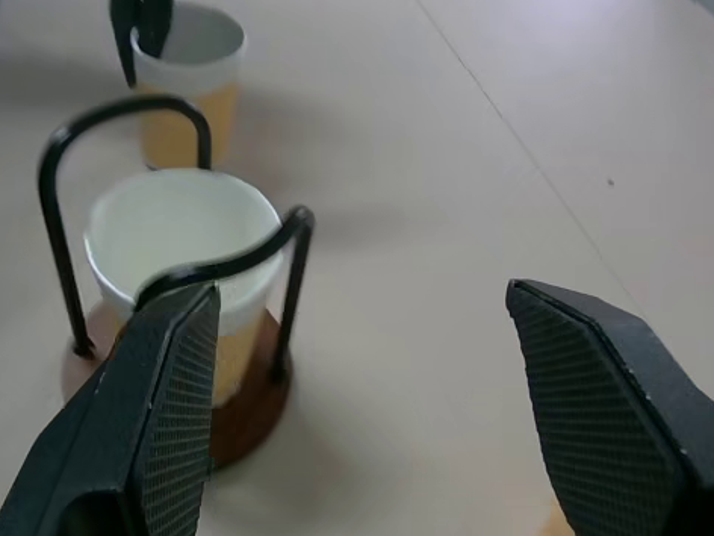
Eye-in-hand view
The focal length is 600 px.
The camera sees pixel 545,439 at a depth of 9.4 centimetres.
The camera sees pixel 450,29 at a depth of 57.4 centimetres.
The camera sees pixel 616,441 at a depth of 7.3 centimetres.
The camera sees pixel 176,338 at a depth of 7.7 centimetres.
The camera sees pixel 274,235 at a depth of 19.1 centimetres.
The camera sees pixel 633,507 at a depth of 7.1 centimetres.
